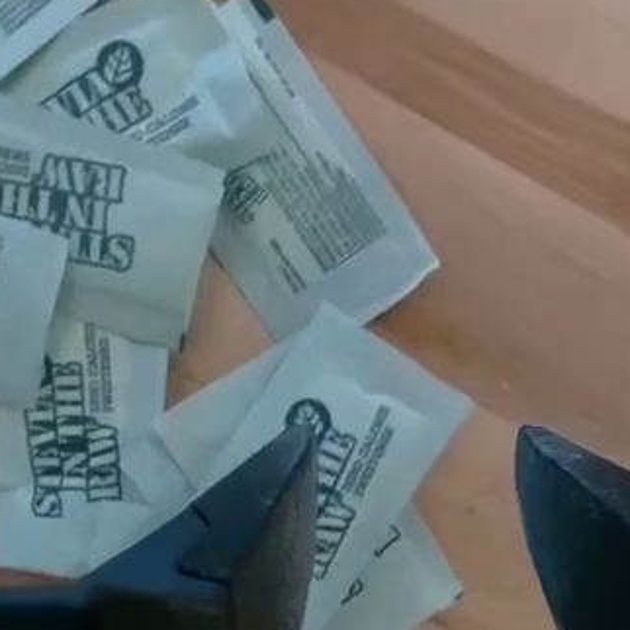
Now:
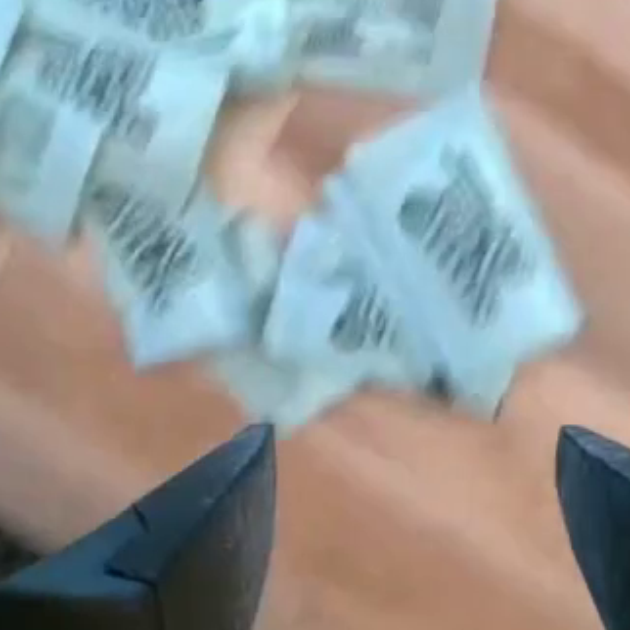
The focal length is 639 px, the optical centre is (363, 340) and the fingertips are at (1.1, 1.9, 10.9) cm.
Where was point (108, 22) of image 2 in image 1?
[63, 122]
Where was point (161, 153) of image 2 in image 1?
[146, 276]
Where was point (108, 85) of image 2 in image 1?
[70, 198]
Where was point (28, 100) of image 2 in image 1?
out of view
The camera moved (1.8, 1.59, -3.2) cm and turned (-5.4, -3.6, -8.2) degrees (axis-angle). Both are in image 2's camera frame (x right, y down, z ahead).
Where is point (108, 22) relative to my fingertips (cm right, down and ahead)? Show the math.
Match in image 1: (63, 122)
Lens distortion: small
Corrected for the turn = (63, 122) rotated by (5.4, 3.6, 8.2) degrees = (138, 20)
Disparity in x = 138 - 108 = 30 px
Pixels from centre = 138 - 363 = -225 px
Depth = (focal length · move right - pixels from centre · move ahead) / disparity = (639 · 1.8 - (-225) · (-3.2)) / 30 = (1150.2 - 720) / 30 = 430.2 / 30 = 14.3 cm
Right of the camera = (x - centre x) · depth / focal length = (108 - 363) · 14.3 / 639 = -5.7 cm
Down from the camera = (y - centre y) · depth / focal length = (22 - 340) · 14.3 / 639 = -7.1 cm
Offset = (right, down, depth) - fingertips = (-5.7, -7.1, 14.3) - (1.1, 1.9, 10.9) = (-6.8, -9.0, 3.4) cm
Between the fingers? no
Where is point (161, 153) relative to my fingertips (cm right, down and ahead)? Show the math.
Match in image 1: (146, 276)
Lens distortion: small
Corrected for the turn = (146, 276) rotated by (5.4, 3.6, 8.2) degrees = (202, 189)
Disparity in x = 202 - 161 = 41 px
Pixels from centre = 202 - 363 = -161 px
Depth = (focal length · move right - pixels from centre · move ahead) / disparity = (639 · 1.8 - (-161) · (-3.2)) / 41 = (1150.2 - 515.2) / 41 = 635 / 41 = 15.5 cm
Right of the camera = (x - centre x) · depth / focal length = (161 - 363) · 15.5 / 639 = -4.9 cm
Down from the camera = (y - centre y) · depth / focal length = (153 - 340) · 15.5 / 639 = -4.5 cm
Offset = (right, down, depth) - fingertips = (-4.9, -4.5, 15.5) - (1.1, 1.9, 10.9) = (-6.0, -6.4, 4.6) cm
Between the fingers? no
